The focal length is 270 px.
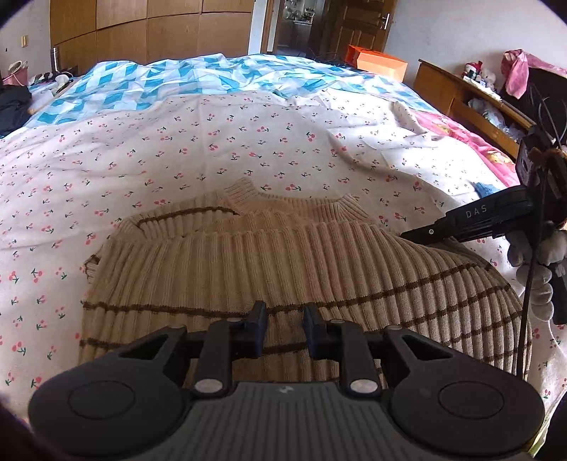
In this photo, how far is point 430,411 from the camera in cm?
4.5

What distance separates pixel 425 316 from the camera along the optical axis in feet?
0.516

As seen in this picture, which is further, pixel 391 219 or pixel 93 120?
pixel 93 120

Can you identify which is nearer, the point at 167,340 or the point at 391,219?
the point at 167,340

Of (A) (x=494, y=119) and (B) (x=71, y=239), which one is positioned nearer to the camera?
(B) (x=71, y=239)

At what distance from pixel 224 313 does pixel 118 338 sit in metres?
0.075

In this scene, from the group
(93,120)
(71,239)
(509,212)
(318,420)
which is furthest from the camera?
(93,120)

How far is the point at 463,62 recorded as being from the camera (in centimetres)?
124.7

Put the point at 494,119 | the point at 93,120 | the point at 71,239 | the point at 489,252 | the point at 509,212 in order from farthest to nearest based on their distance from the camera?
the point at 494,119 > the point at 93,120 > the point at 489,252 > the point at 71,239 > the point at 509,212

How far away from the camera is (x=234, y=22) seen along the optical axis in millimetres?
1528

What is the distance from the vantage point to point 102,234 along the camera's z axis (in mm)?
229

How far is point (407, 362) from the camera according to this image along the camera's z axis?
6.7cm

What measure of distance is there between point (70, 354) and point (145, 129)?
0.344 metres

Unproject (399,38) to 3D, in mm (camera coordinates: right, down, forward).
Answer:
(1029, -1883, 1665)

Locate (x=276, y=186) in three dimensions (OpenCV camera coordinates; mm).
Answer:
(-11, -72, 314)

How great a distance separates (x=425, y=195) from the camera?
1.101 feet

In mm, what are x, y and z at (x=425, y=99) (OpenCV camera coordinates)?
(873, -918, 1291)

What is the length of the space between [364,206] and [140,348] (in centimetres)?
29.3

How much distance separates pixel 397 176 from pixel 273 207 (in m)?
0.210

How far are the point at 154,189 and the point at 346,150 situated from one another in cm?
28.6

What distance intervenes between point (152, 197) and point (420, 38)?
245.2 cm

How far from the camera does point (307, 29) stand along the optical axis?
3879mm

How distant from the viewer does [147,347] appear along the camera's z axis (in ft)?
0.256
